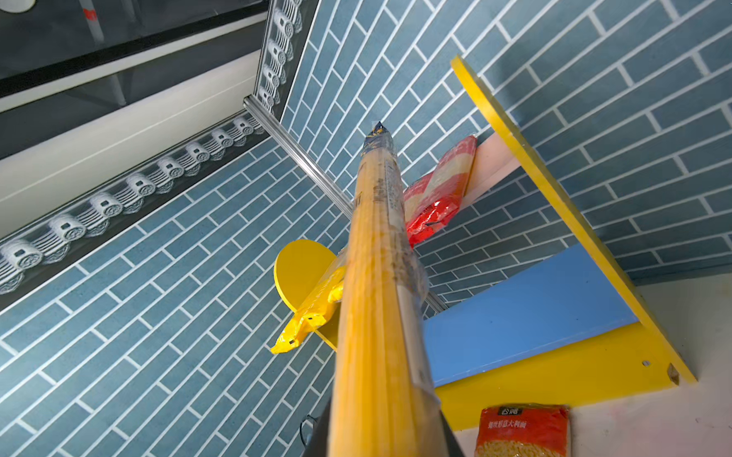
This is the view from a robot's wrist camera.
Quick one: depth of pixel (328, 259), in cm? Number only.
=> 73.0
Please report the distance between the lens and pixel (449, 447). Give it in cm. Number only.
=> 6.4
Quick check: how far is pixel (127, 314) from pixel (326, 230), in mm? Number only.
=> 513
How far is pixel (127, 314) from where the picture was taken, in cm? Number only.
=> 62.0
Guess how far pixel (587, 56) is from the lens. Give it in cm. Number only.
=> 41.2
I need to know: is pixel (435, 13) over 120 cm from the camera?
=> No
